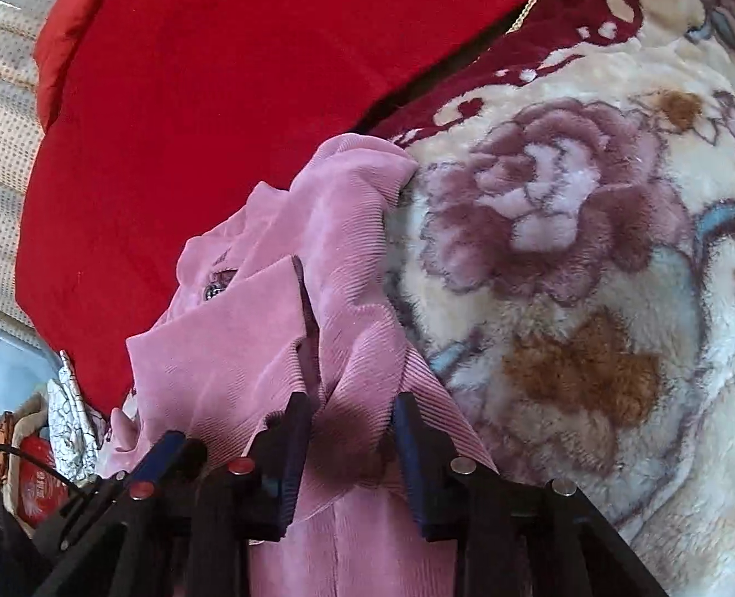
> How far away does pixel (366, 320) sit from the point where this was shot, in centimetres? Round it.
13 cm.
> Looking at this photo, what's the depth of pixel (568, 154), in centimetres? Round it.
12 cm.
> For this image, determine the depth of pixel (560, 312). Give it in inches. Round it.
4 in.
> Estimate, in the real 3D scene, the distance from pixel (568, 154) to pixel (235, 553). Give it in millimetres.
176 mm.
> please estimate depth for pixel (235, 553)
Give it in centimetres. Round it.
5 cm.
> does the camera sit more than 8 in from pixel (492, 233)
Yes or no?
No.
